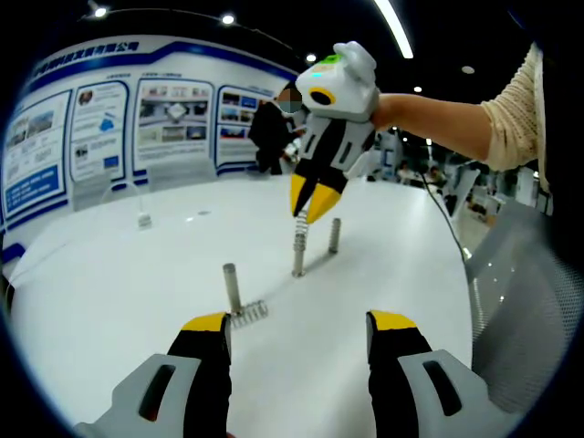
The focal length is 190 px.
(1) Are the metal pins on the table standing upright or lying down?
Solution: Standing upright
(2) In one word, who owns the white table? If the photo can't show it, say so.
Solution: Unknown
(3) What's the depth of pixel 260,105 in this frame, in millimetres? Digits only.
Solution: 2294
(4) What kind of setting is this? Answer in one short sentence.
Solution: It is an indoor room with a white table and display panels on the wall.
